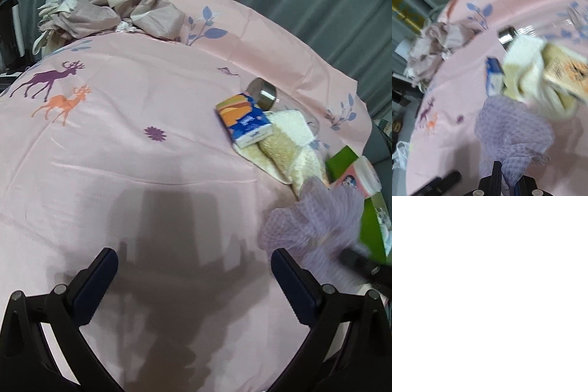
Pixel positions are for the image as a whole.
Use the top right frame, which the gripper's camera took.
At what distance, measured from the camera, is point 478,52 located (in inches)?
17.33

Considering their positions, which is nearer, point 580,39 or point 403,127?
point 580,39

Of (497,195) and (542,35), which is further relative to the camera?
(542,35)

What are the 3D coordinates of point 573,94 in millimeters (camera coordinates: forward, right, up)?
(156, 100, 8)

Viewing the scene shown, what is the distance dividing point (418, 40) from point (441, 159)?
50.4 cm

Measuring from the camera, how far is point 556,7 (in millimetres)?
348

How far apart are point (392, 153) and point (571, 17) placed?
7.544 ft

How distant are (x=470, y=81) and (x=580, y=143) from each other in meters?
0.291

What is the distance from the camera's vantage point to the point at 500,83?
0.248 m

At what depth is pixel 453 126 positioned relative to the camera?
1.041 ft

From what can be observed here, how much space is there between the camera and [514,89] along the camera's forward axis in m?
0.210

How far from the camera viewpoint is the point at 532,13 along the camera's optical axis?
1.322ft

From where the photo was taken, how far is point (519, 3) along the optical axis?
1.481 ft

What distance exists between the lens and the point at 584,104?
0.151 m

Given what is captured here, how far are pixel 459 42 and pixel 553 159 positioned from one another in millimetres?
525

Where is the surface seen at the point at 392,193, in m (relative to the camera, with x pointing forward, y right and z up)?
(1.327, -1.392, -1.171)

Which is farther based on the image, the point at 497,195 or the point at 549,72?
the point at 549,72
